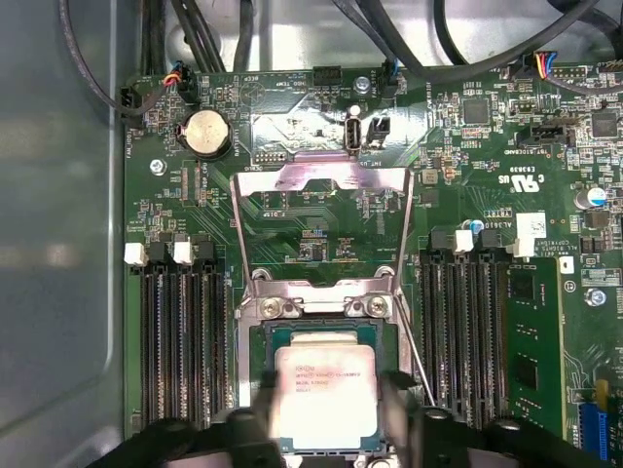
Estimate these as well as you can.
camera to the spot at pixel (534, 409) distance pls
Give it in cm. Depth: 14.7 cm.
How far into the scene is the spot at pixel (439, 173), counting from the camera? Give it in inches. Its depth is about 6.9 in.
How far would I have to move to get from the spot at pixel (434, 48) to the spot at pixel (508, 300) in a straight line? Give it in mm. 126 mm
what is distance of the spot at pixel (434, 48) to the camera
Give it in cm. It's about 19.0 cm away.
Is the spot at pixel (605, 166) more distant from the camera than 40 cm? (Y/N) N
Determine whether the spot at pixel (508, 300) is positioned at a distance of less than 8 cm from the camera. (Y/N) N
